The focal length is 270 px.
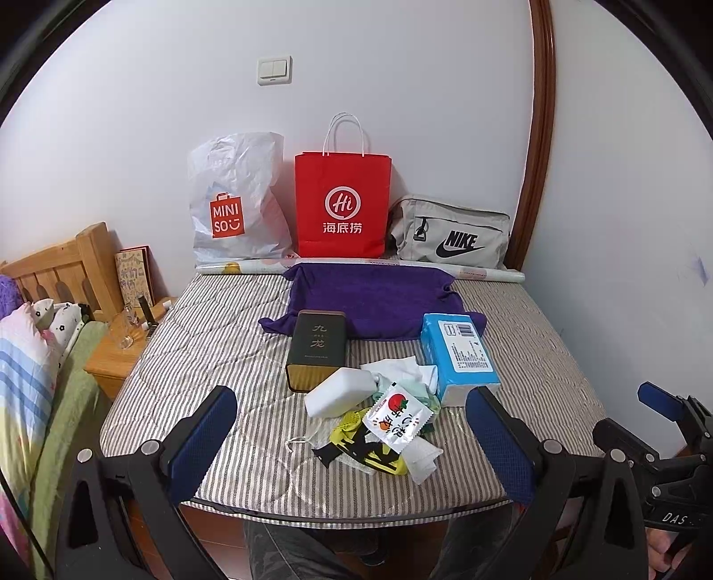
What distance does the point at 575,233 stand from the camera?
560 mm

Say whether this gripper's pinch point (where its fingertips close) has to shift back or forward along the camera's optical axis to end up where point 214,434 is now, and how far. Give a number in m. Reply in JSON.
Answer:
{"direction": "back", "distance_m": 0.047}

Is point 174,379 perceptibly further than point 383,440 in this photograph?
Yes

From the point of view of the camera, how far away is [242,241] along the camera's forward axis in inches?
23.26

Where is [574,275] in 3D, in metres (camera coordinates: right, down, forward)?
(0.628, -0.095, 0.580)

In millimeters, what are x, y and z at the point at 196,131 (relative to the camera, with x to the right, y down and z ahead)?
(-438, -500, 555)

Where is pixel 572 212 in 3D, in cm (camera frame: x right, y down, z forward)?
(63.1, -27.9, 55.8)

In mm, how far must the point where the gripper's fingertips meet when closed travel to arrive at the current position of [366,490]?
228

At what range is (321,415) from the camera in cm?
32.3

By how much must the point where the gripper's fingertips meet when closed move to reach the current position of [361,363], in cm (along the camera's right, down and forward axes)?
(1.5, 5.2, 30.8)

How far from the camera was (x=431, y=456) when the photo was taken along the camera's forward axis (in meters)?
0.27

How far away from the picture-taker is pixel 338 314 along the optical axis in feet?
1.43

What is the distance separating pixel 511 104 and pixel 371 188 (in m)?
0.56

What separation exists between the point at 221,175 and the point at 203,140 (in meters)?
0.22

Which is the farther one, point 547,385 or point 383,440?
point 547,385

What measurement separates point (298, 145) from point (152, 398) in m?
0.67

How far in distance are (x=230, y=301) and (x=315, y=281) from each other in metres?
0.20

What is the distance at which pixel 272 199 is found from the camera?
587mm

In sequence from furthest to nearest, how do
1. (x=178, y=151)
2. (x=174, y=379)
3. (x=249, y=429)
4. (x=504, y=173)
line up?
(x=504, y=173) > (x=178, y=151) > (x=174, y=379) > (x=249, y=429)

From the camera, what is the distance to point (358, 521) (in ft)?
0.82

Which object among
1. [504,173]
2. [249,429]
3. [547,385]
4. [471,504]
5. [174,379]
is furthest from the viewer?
[504,173]

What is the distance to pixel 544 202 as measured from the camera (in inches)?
26.47

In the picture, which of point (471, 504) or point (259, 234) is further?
point (259, 234)

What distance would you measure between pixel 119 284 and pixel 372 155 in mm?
959

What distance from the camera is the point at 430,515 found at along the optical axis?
0.848 feet

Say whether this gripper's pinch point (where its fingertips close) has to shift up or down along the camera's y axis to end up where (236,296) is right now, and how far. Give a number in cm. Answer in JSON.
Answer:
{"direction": "up", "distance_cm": 6.3}

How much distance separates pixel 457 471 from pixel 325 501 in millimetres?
171
